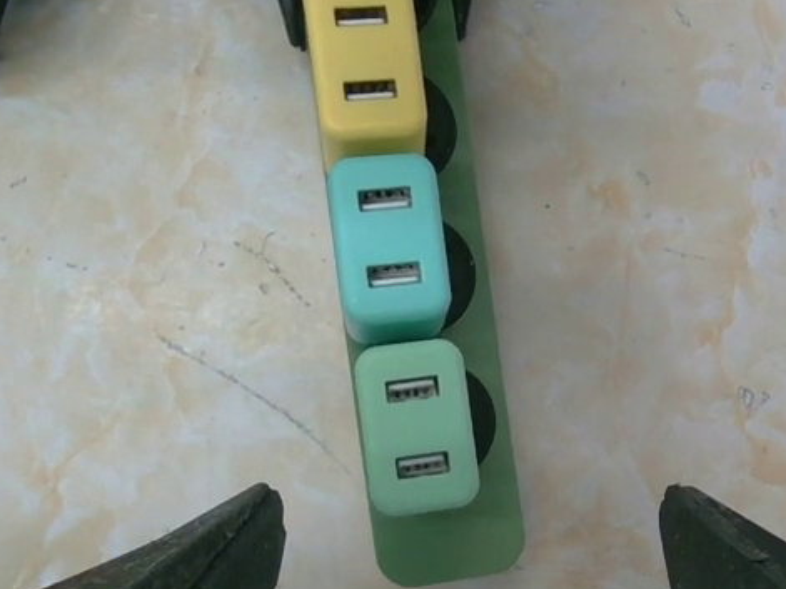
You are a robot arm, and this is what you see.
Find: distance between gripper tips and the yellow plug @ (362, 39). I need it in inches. 4.4 in
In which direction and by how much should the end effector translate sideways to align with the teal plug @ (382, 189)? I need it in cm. 2.2 cm left
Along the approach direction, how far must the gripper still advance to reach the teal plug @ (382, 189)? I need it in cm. 6.8 cm
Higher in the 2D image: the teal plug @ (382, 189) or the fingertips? the teal plug @ (382, 189)
